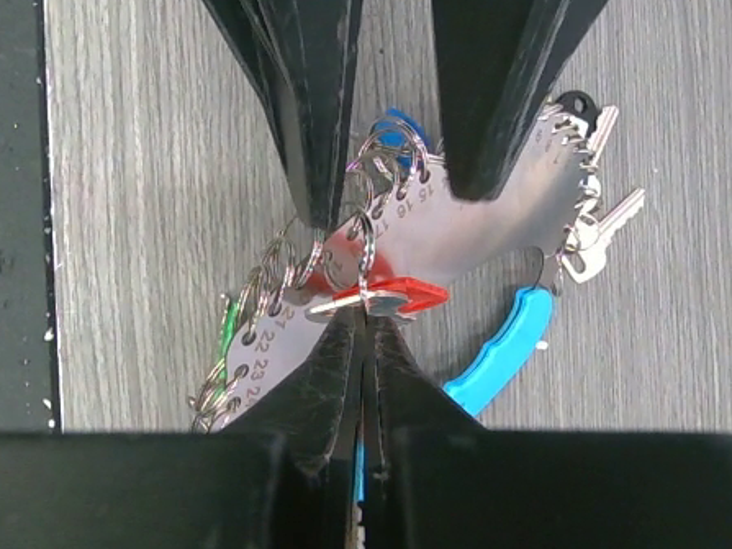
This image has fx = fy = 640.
1. How far off is the spot at (686, 148) from whoever took this picture? Answer in a sentence.
Its depth is about 28.9 cm.
2. Looking at this photo, would you say the spot at (46, 71) is nearer to the camera than the spot at (436, 133)? (Y/N)
Y.
3. The spot at (161, 135) — depth? Tell me briefly.
23.2 cm.
4. Verify: the spot at (2, 223) has smaller depth from the camera than the spot at (387, 240). (Y/N)
N.
5. Estimate how far the spot at (727, 66) lies from the spot at (387, 240) in the physical scene. Answer in a sentence.
The distance is about 21.7 cm.
